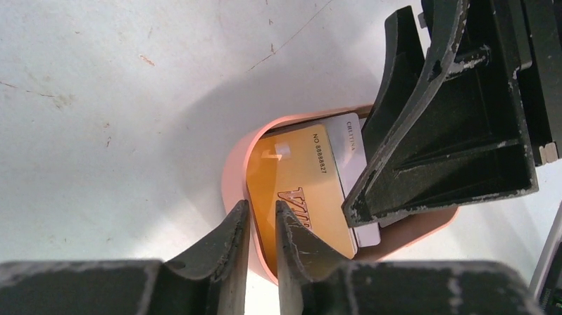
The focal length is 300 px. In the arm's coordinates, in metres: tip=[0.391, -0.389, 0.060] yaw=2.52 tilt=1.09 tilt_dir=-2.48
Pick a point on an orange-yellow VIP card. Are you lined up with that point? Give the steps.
Orange-yellow VIP card: at (291, 168)
Spot straight below the gripper: (227, 207)
Offset right in the picture ≈ 0.033 m
Offset up in the picture ≈ 0.023 m
Picture right, in the arm's axes = (cos(yaw), sin(yaw)) = (cos(2.52), sin(2.52)) = (-0.813, 0.582)
Picture up, in the arm's axes = (-sin(yaw), cos(yaw)) = (-0.582, -0.813)
Move = offset right × picture right + offset up × picture up = 0.033 × (-0.813, 0.582) + 0.023 × (-0.582, -0.813) = (-0.040, 0.001) m
Goal = tip + move = (0.391, -0.389) + (-0.040, 0.001) = (0.351, -0.388) m
Distance to move = √((-0.040)² + 0.001²) = 0.040 m
Lined up (within 0.02 m)? 0.040 ≥ 0.02, so no
